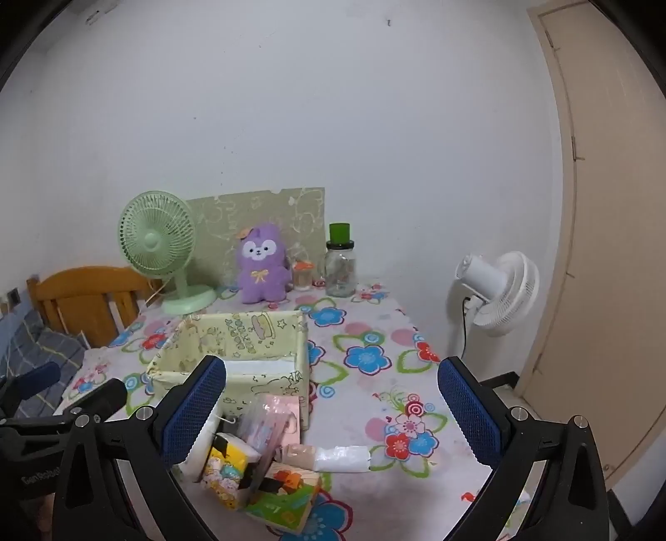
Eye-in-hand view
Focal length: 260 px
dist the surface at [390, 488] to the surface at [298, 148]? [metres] 0.759
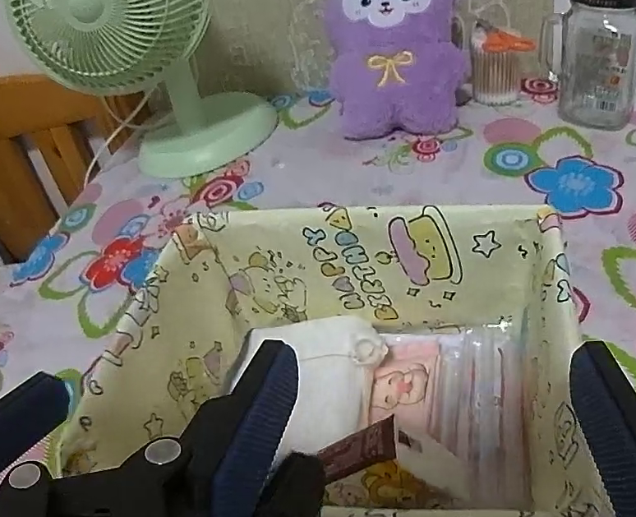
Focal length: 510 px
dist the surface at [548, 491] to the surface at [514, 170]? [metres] 0.313
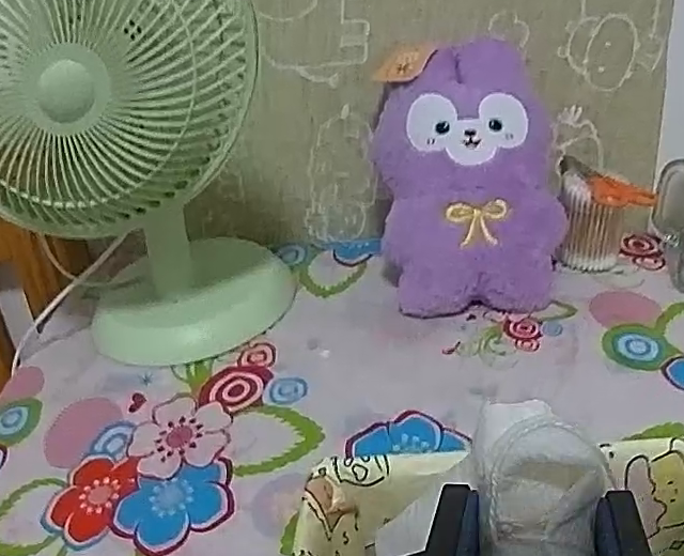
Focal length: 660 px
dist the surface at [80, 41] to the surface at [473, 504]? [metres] 0.328
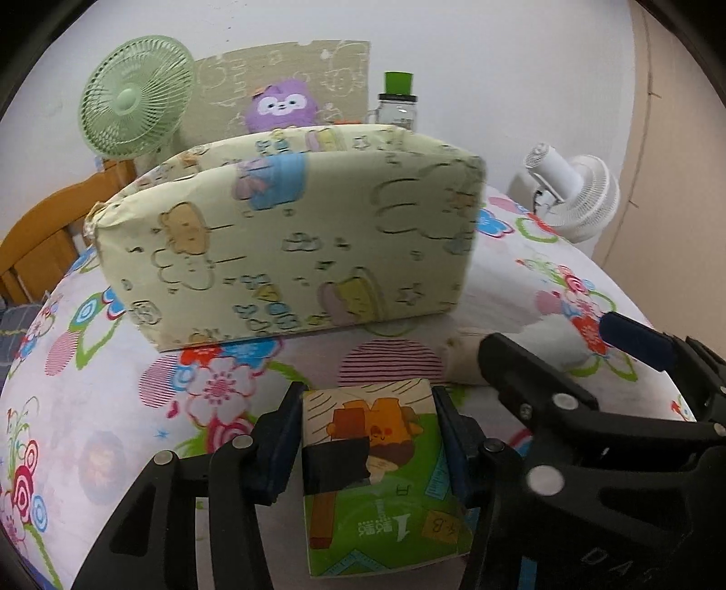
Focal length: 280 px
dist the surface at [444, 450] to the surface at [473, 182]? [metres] 0.112
